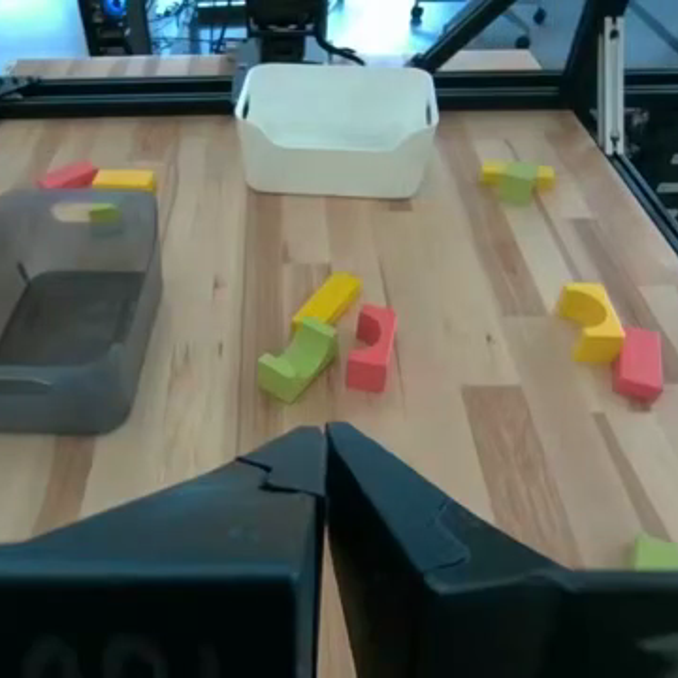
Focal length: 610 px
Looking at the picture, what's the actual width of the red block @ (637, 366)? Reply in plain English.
A gripper closing on the red block @ (637, 366) needs an opening of about 33 millimeters.

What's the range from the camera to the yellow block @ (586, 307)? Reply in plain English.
The range from the camera to the yellow block @ (586, 307) is 481 millimeters.

